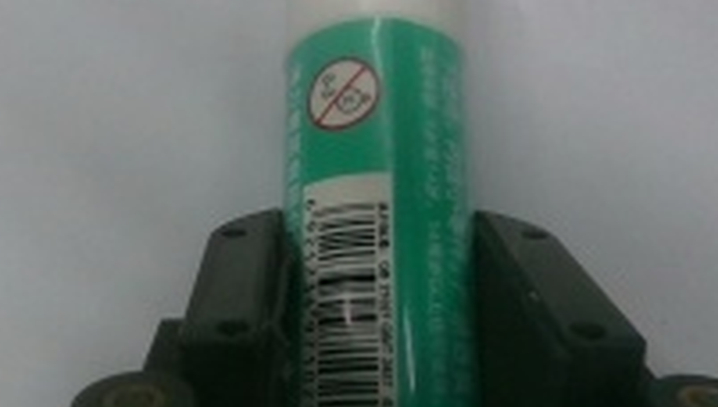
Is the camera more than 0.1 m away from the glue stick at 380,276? no
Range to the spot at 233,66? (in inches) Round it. Roughly 5 in from the viewpoint.
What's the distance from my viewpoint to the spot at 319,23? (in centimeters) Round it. I'd say 9 cm.
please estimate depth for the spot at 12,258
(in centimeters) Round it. I'd say 11 cm.
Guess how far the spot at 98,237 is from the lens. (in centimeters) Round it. Roughly 11 cm.
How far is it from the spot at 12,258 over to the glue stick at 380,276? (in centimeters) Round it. Roughly 6 cm.
